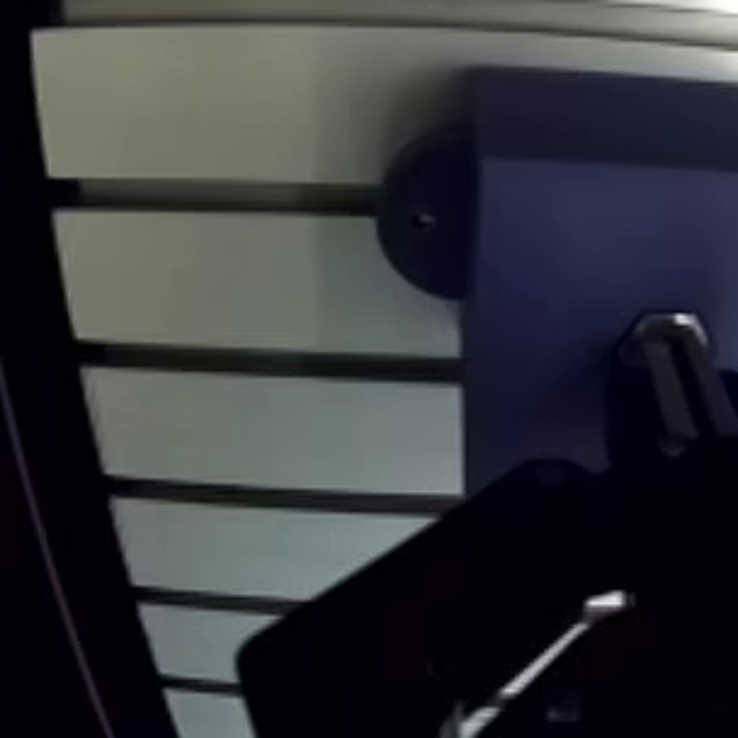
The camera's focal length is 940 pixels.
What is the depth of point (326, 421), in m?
0.268
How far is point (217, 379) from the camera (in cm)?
26.0
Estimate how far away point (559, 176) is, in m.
0.162
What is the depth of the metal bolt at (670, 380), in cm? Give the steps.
Real size ≈ 2.0 cm
Edges: (610, 398), (715, 367)
Apparent size = √((715 − 610)² + (398 − 367)²) = 109 px
Distance = focal length × real size ÷ apparent size = 940 × 2.0 ÷ 109 = 17.2 cm
